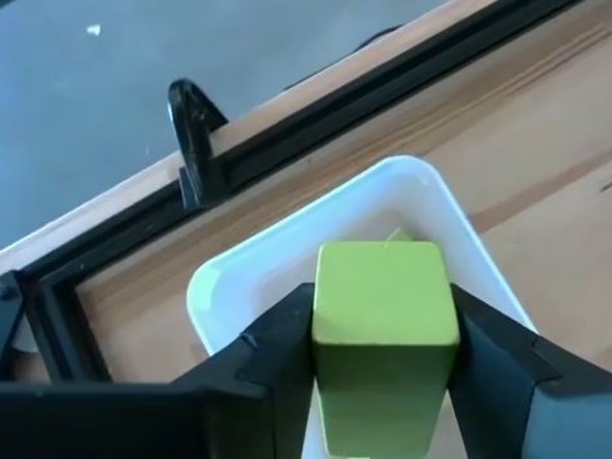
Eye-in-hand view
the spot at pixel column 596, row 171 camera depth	230mm
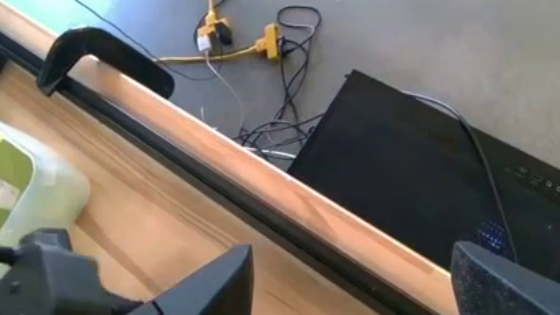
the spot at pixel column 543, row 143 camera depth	1071mm
